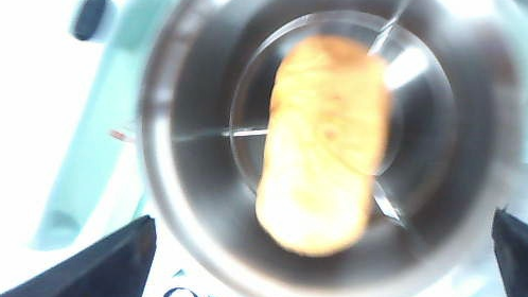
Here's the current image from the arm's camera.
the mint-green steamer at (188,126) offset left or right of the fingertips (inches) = 2 to the left
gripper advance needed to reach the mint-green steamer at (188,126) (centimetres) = 9
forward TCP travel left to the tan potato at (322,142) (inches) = 3
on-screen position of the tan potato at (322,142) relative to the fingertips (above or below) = above
